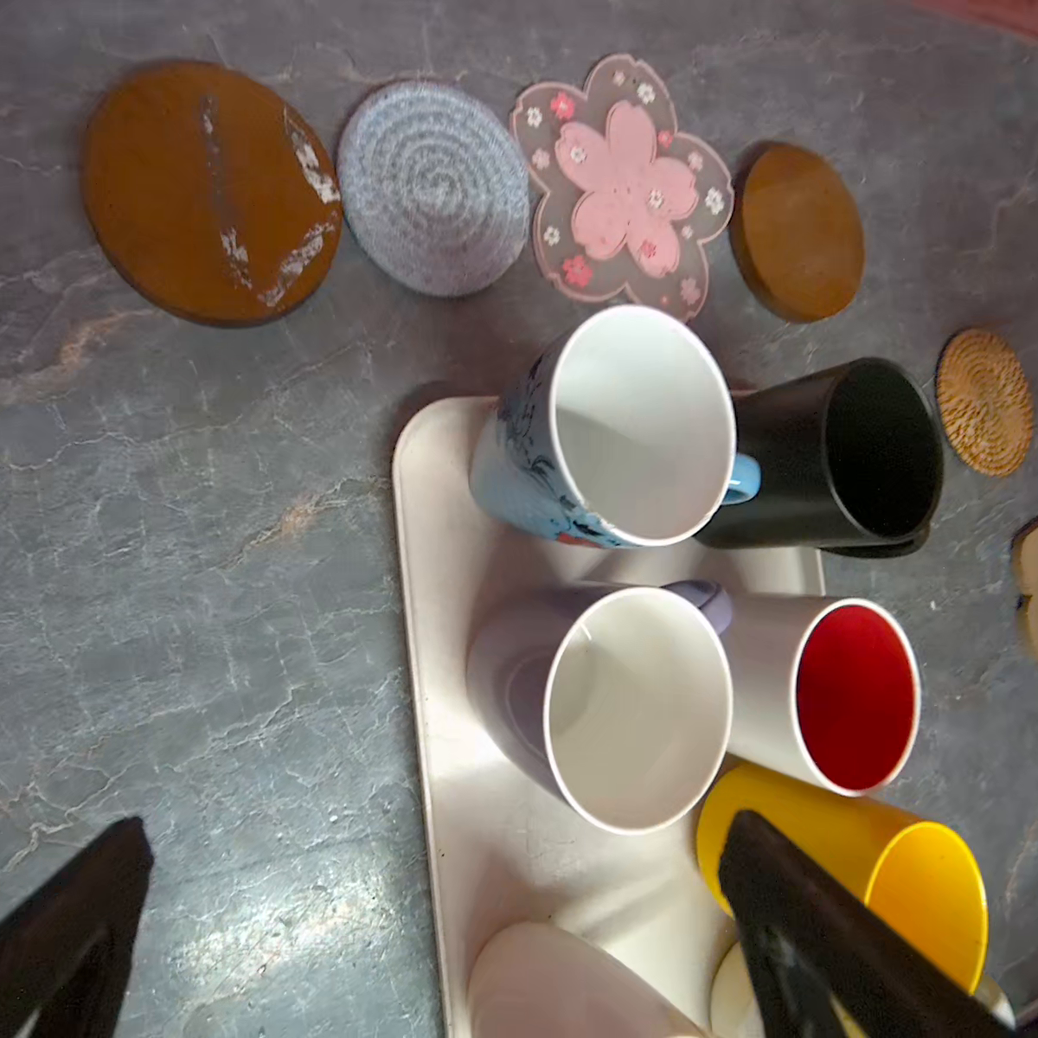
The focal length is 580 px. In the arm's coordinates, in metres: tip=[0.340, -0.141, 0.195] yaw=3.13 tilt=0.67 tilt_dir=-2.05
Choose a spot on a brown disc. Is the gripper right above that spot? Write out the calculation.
Brown disc: pixel (214, 210)
Spot straight below the gripper: (299, 682)
Error right in the picture ~ -0.044 m
Error up in the picture ~ 0.195 m
Picture right, in the arm's axes = (cos(yaw), sin(yaw)) = (cos(3.13), sin(3.13)) = (-1.000, 0.012)
Picture up, in the arm's axes = (-sin(yaw), cos(yaw)) = (-0.012, -1.000)
Move = error right * picture right + error up * picture up = -0.044 * (-1.000, 0.012) + 0.195 * (-0.012, -1.000) = (0.042, -0.196) m
New position = tip + move = (0.340, -0.141) + (0.042, -0.196) = (0.382, -0.337) m
Distance to move = sqrt(0.042**2 + (-0.196)**2) = 0.200 m
Lined up (within 0.02 m)? 0.200 >= 0.02, so no
